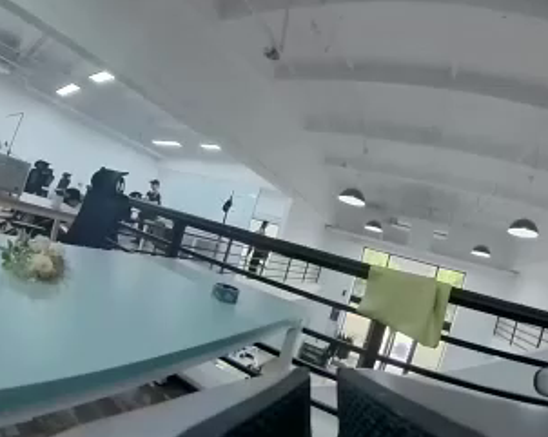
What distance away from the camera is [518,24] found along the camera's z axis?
1.864m

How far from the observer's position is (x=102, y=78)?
430.3cm

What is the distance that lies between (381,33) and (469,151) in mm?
2521

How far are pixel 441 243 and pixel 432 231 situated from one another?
0.509m

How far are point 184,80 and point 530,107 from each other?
455.7 cm

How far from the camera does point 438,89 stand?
331.2 cm

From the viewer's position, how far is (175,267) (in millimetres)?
1229

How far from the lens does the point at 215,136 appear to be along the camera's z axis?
3.822m

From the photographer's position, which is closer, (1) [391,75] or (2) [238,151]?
(1) [391,75]

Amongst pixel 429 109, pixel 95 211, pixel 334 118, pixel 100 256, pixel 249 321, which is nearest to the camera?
pixel 249 321

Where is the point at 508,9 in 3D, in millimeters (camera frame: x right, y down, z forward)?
(2243, -2195, 1795)

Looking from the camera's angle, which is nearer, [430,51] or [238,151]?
[430,51]

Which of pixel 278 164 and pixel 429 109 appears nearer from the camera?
pixel 429 109

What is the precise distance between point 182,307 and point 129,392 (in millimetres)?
995

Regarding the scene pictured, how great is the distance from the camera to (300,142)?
582.7 centimetres

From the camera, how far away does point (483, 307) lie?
0.984 m

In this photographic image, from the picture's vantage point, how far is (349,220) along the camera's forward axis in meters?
7.135

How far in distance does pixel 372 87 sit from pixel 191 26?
2.667 m

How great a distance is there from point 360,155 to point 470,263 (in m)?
4.316

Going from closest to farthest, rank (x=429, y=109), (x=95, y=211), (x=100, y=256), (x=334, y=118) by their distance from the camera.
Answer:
(x=100, y=256)
(x=95, y=211)
(x=429, y=109)
(x=334, y=118)

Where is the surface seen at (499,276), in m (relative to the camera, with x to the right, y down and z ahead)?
(6.006, 1.506, 5.757)

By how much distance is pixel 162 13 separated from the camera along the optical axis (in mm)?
2633

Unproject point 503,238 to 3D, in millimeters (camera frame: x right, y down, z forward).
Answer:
(5728, 428, 5456)
